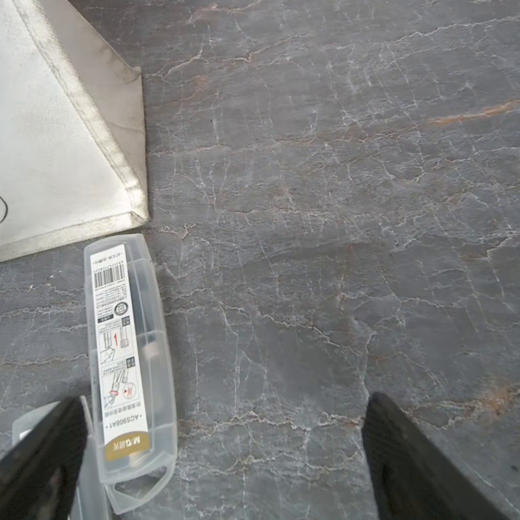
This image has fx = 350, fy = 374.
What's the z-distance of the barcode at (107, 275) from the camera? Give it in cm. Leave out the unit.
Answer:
22.5
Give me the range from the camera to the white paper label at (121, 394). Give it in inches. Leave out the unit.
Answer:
7.7
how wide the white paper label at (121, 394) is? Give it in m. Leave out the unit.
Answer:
0.024
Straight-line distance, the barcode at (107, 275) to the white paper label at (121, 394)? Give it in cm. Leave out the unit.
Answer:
6.7
